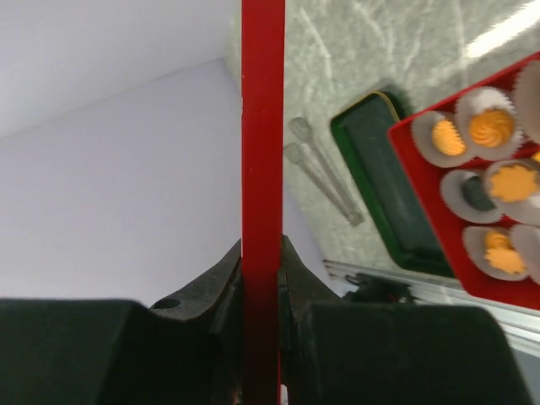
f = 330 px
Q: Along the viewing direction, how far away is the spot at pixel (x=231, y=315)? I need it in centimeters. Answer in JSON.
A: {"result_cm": 7.8}
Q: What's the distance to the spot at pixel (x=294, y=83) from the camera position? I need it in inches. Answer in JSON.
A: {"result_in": 27.7}
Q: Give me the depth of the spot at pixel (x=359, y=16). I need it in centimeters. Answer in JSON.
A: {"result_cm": 46.2}
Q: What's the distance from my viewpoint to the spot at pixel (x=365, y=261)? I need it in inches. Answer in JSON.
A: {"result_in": 31.6}
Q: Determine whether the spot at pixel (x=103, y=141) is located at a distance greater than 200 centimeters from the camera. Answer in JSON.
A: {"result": false}
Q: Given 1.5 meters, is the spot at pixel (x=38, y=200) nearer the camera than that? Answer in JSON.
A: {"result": true}
